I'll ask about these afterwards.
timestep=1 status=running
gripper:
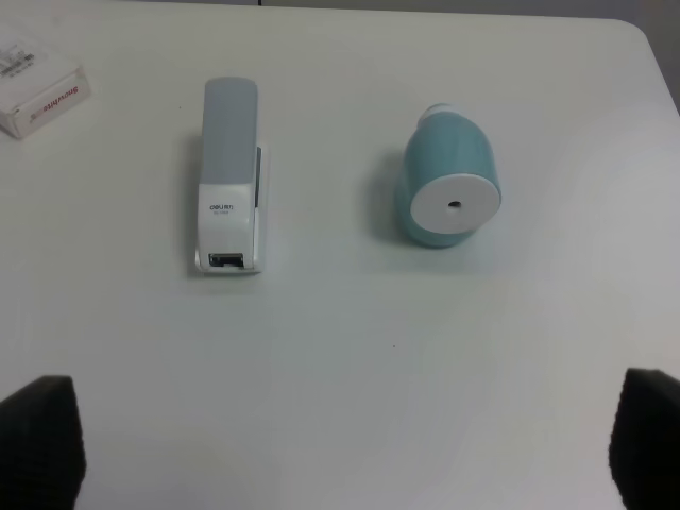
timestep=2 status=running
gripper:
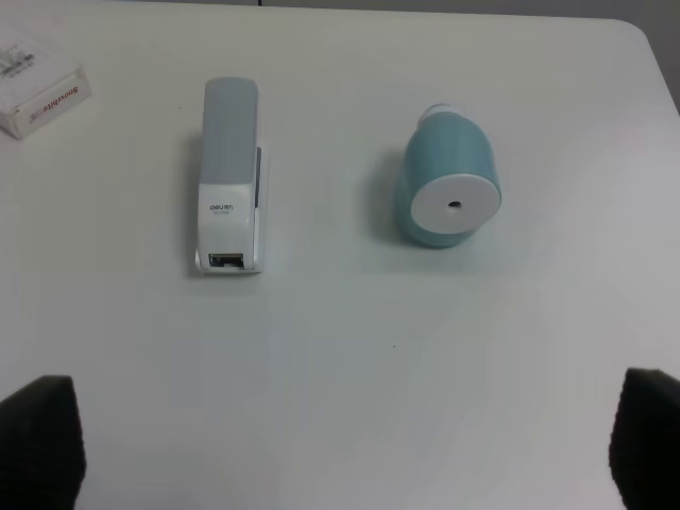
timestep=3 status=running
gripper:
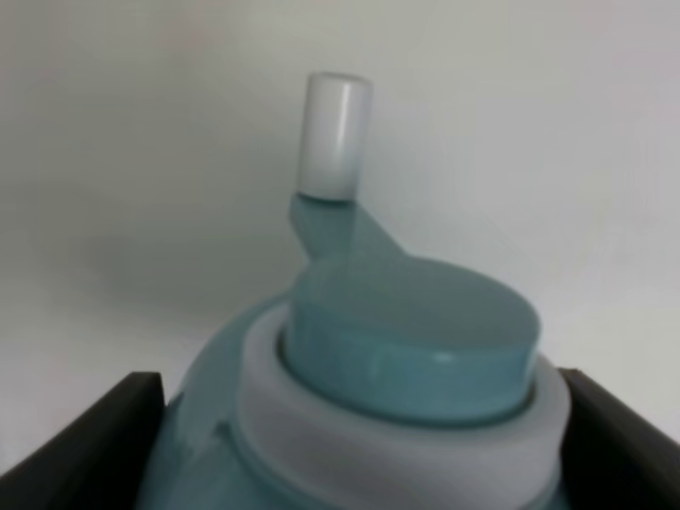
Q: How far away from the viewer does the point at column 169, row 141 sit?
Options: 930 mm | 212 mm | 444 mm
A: 212 mm
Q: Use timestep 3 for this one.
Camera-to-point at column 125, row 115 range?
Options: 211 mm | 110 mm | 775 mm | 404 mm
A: 211 mm
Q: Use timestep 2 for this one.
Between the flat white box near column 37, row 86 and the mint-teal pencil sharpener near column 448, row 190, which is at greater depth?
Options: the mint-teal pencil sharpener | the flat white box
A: the flat white box
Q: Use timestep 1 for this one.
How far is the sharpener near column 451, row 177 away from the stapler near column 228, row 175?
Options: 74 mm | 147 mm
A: 147 mm
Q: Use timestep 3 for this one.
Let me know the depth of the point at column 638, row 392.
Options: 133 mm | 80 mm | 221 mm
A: 221 mm
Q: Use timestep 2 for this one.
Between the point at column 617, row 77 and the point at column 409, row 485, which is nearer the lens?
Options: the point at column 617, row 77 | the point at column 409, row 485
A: the point at column 409, row 485
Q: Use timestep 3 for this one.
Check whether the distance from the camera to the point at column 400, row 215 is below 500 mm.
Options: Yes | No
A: Yes
